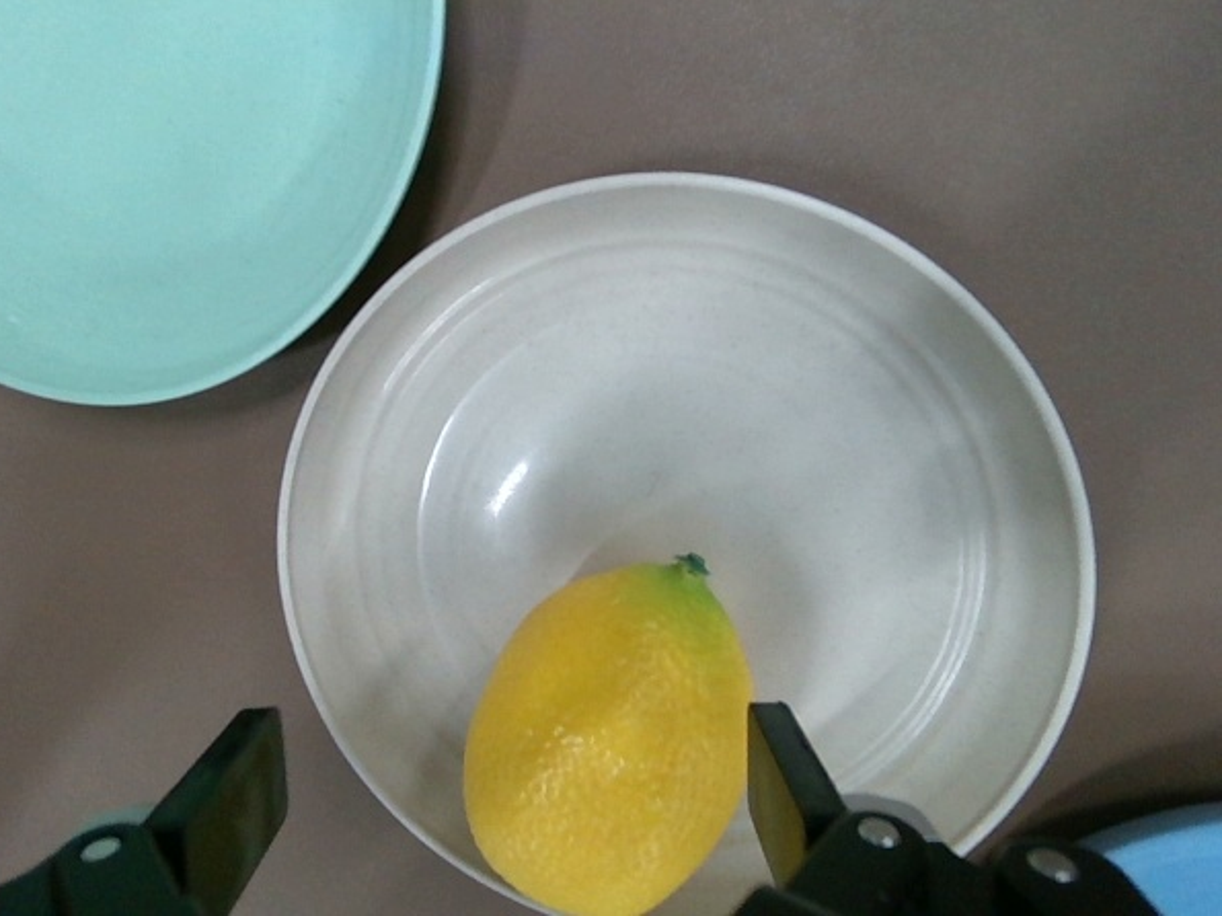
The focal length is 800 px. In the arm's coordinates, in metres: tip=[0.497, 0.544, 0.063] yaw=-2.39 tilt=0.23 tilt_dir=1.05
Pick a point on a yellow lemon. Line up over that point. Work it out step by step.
Yellow lemon: at (613, 732)
Going straight down, the gripper lands at: (519, 711)
Offset right in the image ≈ 0.021 m
Offset up in the image ≈ 0.000 m
Image right, in the arm's axes = (cos(yaw), sin(yaw)) = (cos(-2.39), sin(-2.39)) = (-0.731, -0.683)
Image up, in the arm's axes = (-sin(yaw), cos(yaw)) = (0.683, -0.731)
Move = offset right × image right + offset up × image up = 0.021 × (-0.731, -0.683) + 0.000 × (0.683, -0.731) = (-0.015, -0.014) m
Goal = tip + move = (0.497, 0.544) + (-0.015, -0.014) = (0.482, 0.530) m
Distance to move = √((-0.015)² + (-0.014)²) = 0.021 m
Lined up before moving (within 0.02 m)? 0.021 ≥ 0.02, so no
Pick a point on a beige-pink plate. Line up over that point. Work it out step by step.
Beige-pink plate: at (728, 344)
Going straight down, the gripper lands at: (519, 711)
Offset right in the image ≈ 0.039 m
Offset up in the image ≈ 0.073 m
Image right, in the arm's axes = (cos(yaw), sin(yaw)) = (cos(-2.39), sin(-2.39)) = (-0.731, -0.683)
Image up, in the arm's axes = (-sin(yaw), cos(yaw)) = (0.683, -0.731)
Move = offset right × image right + offset up × image up = 0.039 × (-0.731, -0.683) + 0.073 × (0.683, -0.731) = (0.021, -0.080) m
Goal = tip + move = (0.497, 0.544) + (0.021, -0.080) = (0.518, 0.464) m
Distance to move = √(0.021² + (-0.080)²) = 0.083 m
Lined up before moving (within 0.02 m)? 0.083 ≥ 0.02, so no
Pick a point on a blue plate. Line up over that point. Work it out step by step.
Blue plate: at (1165, 871)
Going straight down, the gripper lands at: (519, 711)
Offset right in the image ≈ 0.142 m
Offset up in the image ≈ -0.046 m
Image right, in the arm's axes = (cos(yaw), sin(yaw)) = (cos(-2.39), sin(-2.39)) = (-0.731, -0.683)
Image up, in the arm's axes = (-sin(yaw), cos(yaw)) = (0.683, -0.731)
Move = offset right × image right + offset up × image up = 0.142 × (-0.731, -0.683) + (-0.046) × (0.683, -0.731) = (-0.135, -0.063) m
Goal = tip + move = (0.497, 0.544) + (-0.135, -0.063) = (0.362, 0.481) m
Distance to move = √((-0.135)² + (-0.063)²) = 0.149 m
Lined up before moving (within 0.02 m)? 0.149 ≥ 0.02, so no
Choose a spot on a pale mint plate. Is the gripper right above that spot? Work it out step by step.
Pale mint plate: at (132, 136)
Going straight down, the gripper lands at: (519, 711)
Offset right in the image ≈ -0.125 m
Offset up in the image ≈ 0.130 m
Image right, in the arm's axes = (cos(yaw), sin(yaw)) = (cos(-2.39), sin(-2.39)) = (-0.731, -0.683)
Image up, in the arm's axes = (-sin(yaw), cos(yaw)) = (0.683, -0.731)
Move = offset right × image right + offset up × image up = -0.125 × (-0.731, -0.683) + 0.130 × (0.683, -0.731) = (0.180, -0.010) m
Goal = tip + move = (0.497, 0.544) + (0.180, -0.010) = (0.677, 0.534) m
Distance to move = √(0.180² + (-0.010)²) = 0.180 m
Lined up (within 0.02 m)? 0.180 ≥ 0.02, so no
